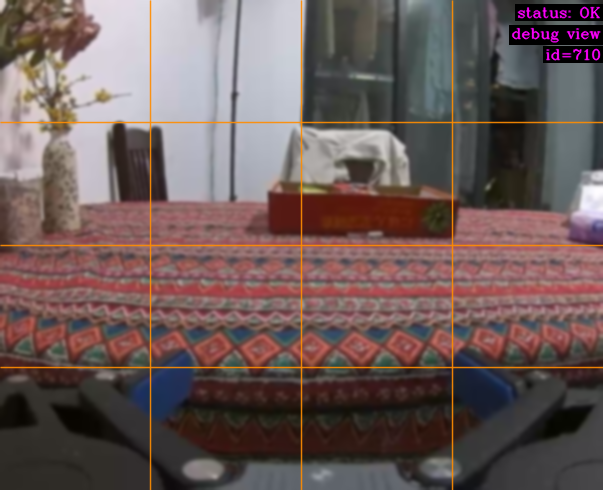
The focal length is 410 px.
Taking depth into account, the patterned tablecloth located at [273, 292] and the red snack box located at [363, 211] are 0.31 metres apart.
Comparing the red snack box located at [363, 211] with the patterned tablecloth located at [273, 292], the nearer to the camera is the patterned tablecloth.
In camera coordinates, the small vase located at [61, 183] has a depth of 0.64 metres.
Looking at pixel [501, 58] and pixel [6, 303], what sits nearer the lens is pixel [6, 303].
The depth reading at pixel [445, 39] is 2.46 metres.
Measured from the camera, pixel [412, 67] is 2.54 metres away.
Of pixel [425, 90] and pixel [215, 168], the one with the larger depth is pixel [425, 90].
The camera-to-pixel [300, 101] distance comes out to 2.21 metres.
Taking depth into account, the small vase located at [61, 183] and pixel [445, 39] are 2.67 metres apart.
